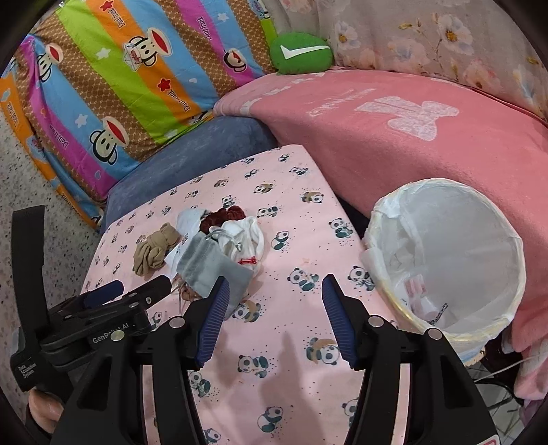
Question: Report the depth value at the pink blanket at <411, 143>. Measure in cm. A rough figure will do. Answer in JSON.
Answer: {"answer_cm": 29}

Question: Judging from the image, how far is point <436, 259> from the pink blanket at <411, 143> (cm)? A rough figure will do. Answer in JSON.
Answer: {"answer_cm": 23}

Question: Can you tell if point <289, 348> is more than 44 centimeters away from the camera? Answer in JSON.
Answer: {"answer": false}

